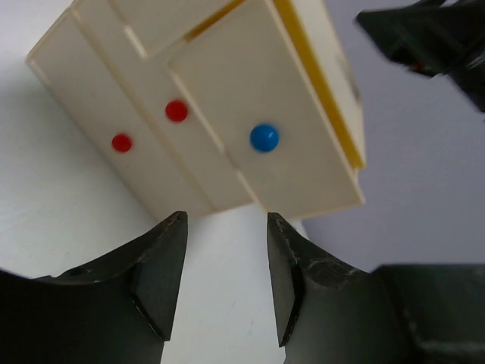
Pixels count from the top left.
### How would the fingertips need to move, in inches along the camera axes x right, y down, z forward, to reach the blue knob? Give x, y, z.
(0.9, -1.9, 1.7)

